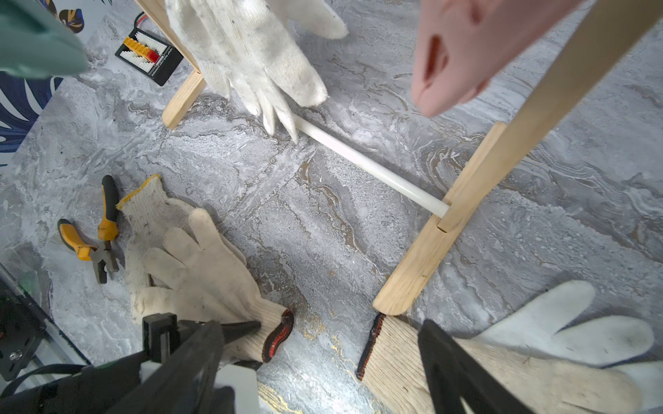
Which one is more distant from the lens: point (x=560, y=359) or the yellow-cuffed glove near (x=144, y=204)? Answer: The yellow-cuffed glove near (x=144, y=204)
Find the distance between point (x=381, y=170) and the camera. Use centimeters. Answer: 26.6 centimeters
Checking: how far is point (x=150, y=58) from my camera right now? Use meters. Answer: 0.417 meters
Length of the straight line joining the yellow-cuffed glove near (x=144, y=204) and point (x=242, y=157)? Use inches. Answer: 6.5 inches
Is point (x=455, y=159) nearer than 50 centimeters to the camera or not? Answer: Yes
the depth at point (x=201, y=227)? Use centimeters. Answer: 30.8 centimeters
